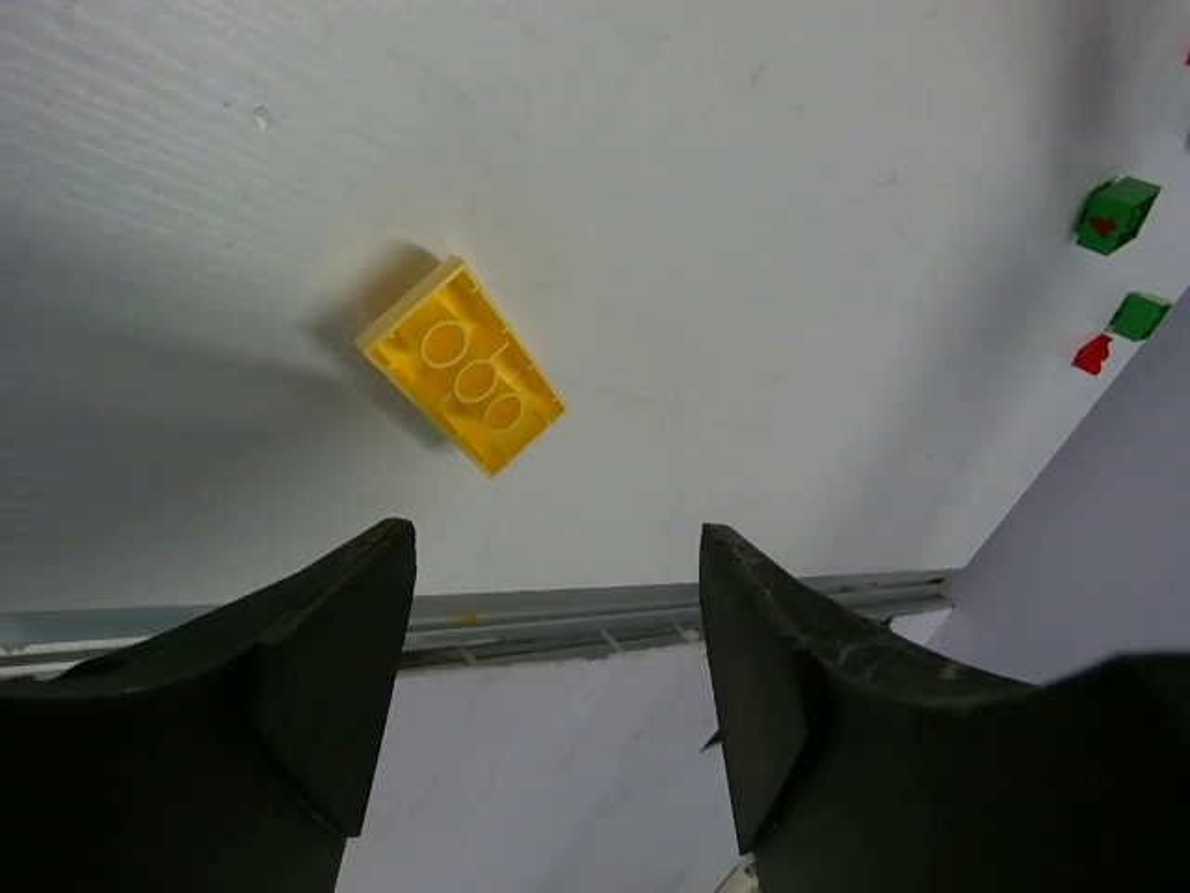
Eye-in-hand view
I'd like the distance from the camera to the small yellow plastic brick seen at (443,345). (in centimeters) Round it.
18 centimeters.

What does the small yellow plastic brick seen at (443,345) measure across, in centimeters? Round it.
3 centimeters.

